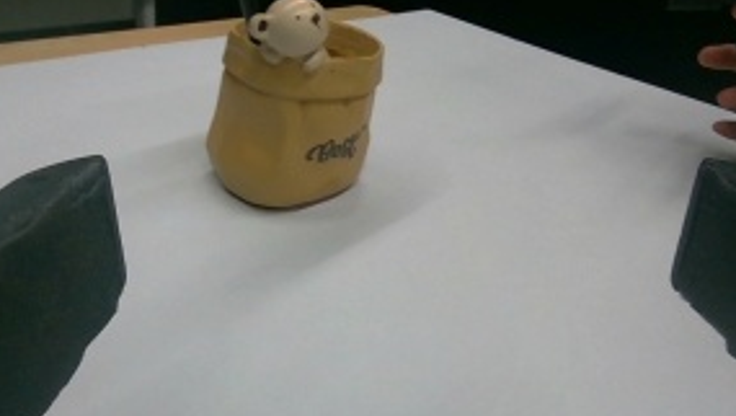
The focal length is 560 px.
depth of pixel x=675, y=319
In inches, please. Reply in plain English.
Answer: 10.2 in, roughly.
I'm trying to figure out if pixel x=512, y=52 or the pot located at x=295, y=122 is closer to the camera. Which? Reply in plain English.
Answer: The pot located at x=295, y=122 is closest.
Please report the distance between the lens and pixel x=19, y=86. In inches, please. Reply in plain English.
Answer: The camera is 13.7 in from pixel x=19, y=86.
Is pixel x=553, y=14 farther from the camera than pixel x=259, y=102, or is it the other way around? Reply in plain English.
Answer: Pixel x=553, y=14 is further away.
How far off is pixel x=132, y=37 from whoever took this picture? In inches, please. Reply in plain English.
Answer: Somewhere near 20.5 in.
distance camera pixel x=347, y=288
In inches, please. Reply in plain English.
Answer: Depth: 9.4 in.
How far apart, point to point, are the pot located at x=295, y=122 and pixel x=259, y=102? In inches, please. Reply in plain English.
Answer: Around 0.7 in.
